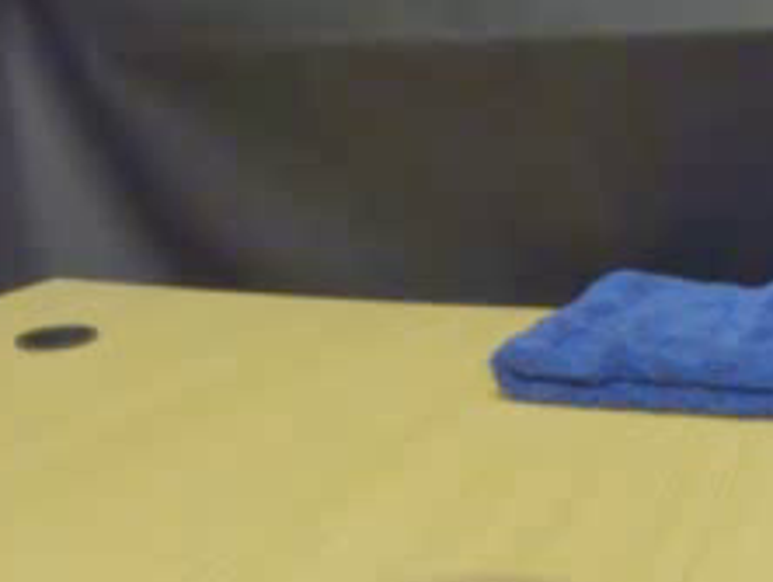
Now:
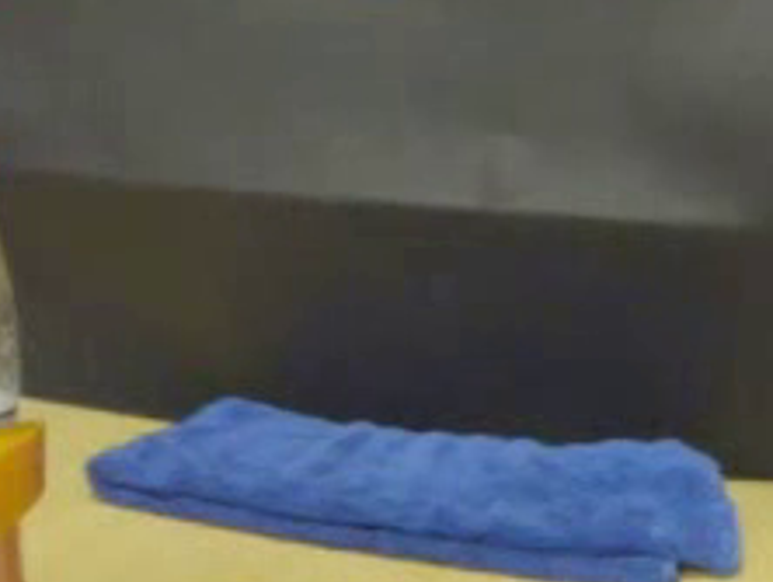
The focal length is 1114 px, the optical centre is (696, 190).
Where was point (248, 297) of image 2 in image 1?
[636, 156]
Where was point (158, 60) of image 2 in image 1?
out of view
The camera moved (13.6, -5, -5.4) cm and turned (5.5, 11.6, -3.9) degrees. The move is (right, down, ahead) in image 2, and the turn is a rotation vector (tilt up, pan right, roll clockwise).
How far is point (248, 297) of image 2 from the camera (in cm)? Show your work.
Match in image 1: (636, 156)
Lens distortion: too large to triangulate
Depth: about 74.2 cm
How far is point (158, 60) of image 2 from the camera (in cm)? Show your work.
Match in image 1: out of view, so can't triangulate
Depth: about 75.5 cm
